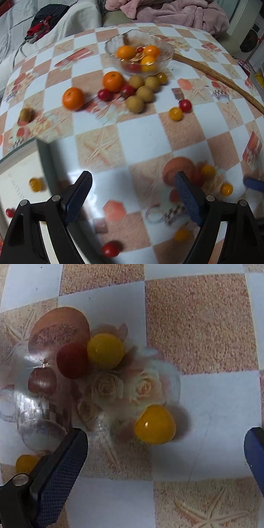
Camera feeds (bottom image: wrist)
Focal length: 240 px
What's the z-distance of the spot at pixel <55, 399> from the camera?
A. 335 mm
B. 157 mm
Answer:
B
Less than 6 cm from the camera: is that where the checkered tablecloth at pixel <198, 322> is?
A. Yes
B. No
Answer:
B
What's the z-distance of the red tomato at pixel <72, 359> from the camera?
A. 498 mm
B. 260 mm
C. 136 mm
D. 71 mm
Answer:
C
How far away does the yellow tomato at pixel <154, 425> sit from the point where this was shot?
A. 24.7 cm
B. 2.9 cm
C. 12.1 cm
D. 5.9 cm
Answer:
C
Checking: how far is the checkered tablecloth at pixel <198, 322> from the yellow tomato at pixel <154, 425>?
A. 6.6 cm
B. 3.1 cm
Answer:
A
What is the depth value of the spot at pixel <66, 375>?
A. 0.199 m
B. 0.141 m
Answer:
B
